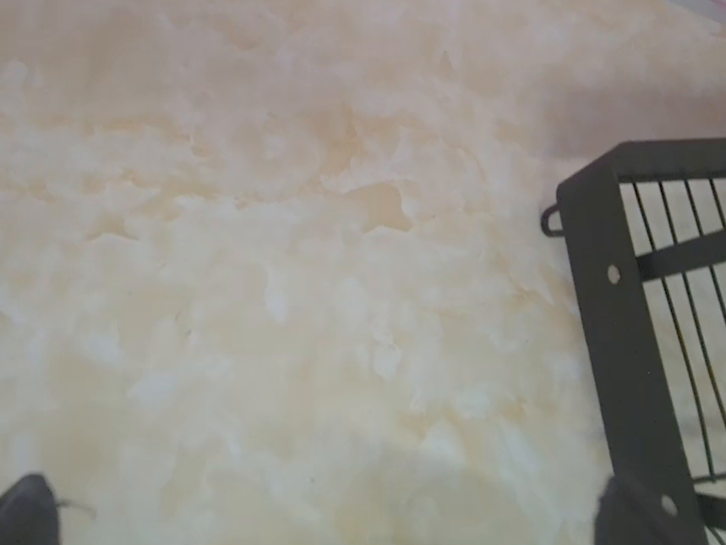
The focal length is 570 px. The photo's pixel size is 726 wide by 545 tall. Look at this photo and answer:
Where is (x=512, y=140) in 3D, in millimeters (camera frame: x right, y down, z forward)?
(92, -78, 354)

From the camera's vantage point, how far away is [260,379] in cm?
29.5

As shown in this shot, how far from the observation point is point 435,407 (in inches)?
12.37

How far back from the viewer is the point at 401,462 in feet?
1.002

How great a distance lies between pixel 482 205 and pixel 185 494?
21.4 centimetres

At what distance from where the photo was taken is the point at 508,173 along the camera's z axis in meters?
0.349

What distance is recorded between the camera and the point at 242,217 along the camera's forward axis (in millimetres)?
306

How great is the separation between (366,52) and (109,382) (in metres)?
0.227

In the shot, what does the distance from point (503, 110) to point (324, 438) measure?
0.697ft

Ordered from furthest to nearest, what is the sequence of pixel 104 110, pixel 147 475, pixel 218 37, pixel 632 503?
pixel 218 37 > pixel 104 110 > pixel 147 475 > pixel 632 503

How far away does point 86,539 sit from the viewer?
266 mm

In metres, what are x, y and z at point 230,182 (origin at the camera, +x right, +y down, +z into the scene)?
(-0.075, -0.048, 0.308)

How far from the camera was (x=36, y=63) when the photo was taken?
29.2cm

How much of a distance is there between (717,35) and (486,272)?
25.6 centimetres

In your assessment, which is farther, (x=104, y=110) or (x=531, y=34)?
(x=531, y=34)

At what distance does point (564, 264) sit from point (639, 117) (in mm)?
116

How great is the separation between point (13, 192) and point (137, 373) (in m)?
0.110

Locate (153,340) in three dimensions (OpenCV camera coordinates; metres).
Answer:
(-0.106, 0.030, 0.286)

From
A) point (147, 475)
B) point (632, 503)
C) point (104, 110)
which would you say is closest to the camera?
point (632, 503)

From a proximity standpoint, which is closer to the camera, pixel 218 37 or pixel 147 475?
pixel 147 475

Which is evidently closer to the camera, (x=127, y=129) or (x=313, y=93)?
(x=127, y=129)

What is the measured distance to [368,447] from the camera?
30.3cm

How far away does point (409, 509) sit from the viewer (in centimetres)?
30.3
